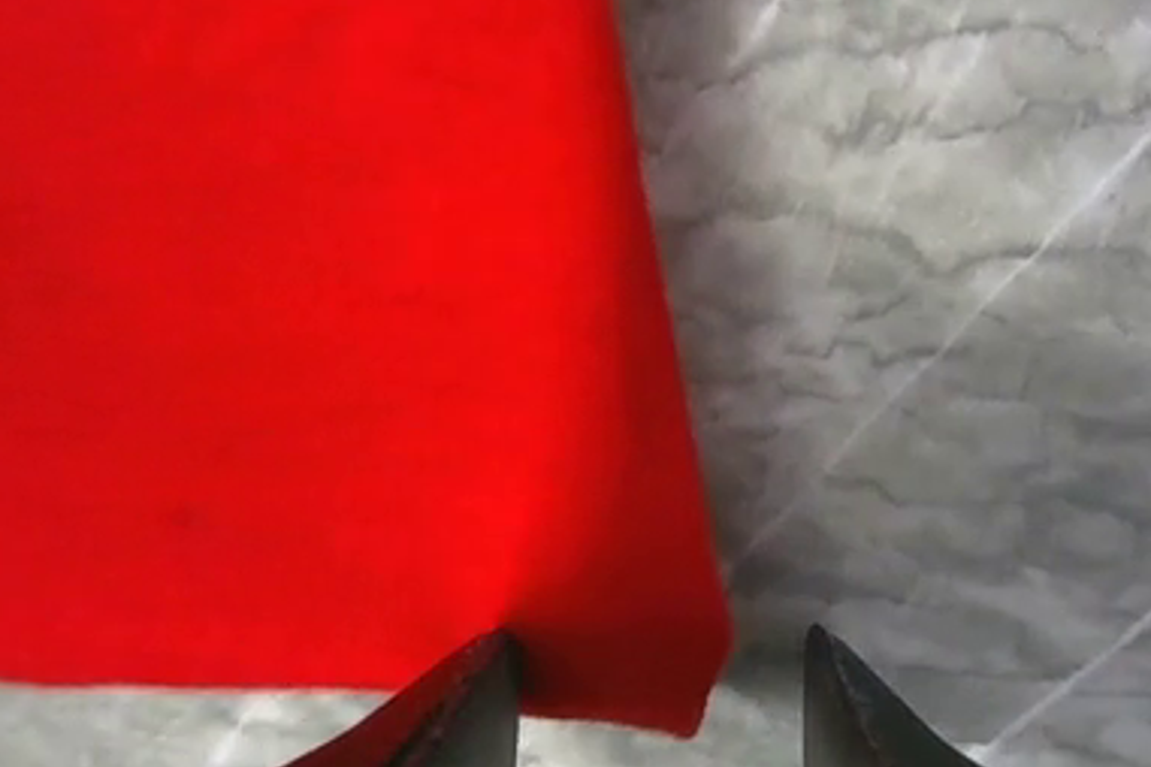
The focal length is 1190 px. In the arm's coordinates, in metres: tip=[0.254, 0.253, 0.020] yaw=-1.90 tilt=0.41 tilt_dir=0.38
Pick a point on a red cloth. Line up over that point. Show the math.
Red cloth: pixel (185, 312)
Going straight down, the gripper lands at: (665, 649)
Error right in the picture ≈ -0.058 m
Error up in the picture ≈ 0.042 m
Picture right, in the arm's axes = (cos(yaw), sin(yaw)) = (cos(-1.90), sin(-1.90)) = (-0.323, -0.946)
Picture up, in the arm's axes = (-sin(yaw), cos(yaw)) = (0.946, -0.323)
Move = error right × picture right + error up × picture up = -0.058 × (-0.323, -0.946) + 0.042 × (0.946, -0.323) = (0.058, 0.041) m
Target = tip + move = (0.254, 0.253) + (0.058, 0.041) = (0.312, 0.294) m
Distance to move = √(0.058² + 0.041²) = 0.071 m
Lined up before moving (within 0.02 m)? 0.071 ≥ 0.02, so no
